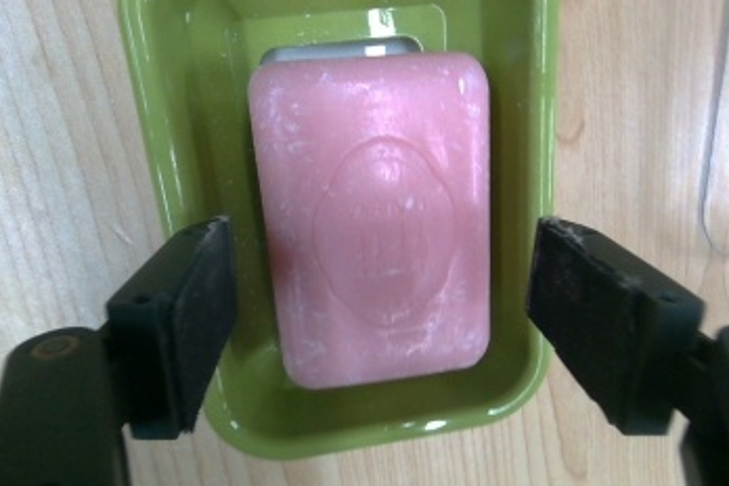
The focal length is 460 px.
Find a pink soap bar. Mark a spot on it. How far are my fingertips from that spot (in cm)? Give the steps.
Where the fingertips would meet: pixel (393, 260), depth ≈ 11.2 cm
Pink soap bar: pixel (369, 124), depth ≈ 9.5 cm
Ahead = object depth − fingertip depth = 9.5 − 11.2 = -1.7 cm
Right of the fingertips ≈ -0.6 cm
Down from the fingertips ≈ -2.9 cm
Straight-line distance = √(ahead² + right² + down²) = √((-1.7)² + (-0.6)² + (-2.9)²) = 3.4 cm
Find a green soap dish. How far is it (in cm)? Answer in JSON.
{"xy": [202, 30], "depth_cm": 10.7}
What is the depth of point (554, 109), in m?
0.107
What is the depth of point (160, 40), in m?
0.094
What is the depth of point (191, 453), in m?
0.154
